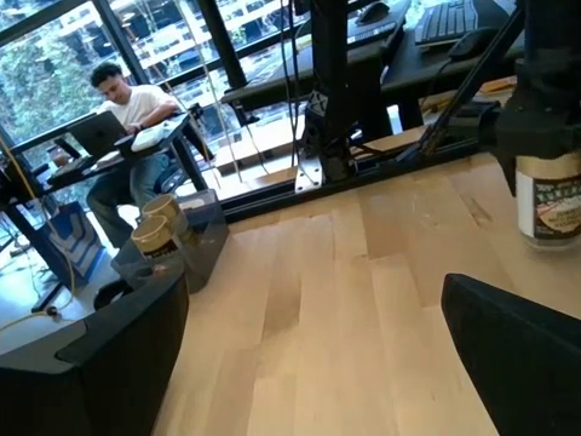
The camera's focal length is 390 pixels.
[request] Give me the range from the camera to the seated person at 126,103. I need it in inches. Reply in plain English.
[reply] Seen from the camera, the seated person at 126,103 lies at a depth of 98.7 in.
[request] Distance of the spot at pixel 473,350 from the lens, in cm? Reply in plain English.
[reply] From where the picture was taken, the spot at pixel 473,350 is about 9.3 cm away.
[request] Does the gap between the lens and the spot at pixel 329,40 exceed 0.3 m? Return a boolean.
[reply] true
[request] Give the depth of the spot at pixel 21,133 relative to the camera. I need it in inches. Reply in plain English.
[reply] The spot at pixel 21,133 appears at a camera distance of 136.1 in.
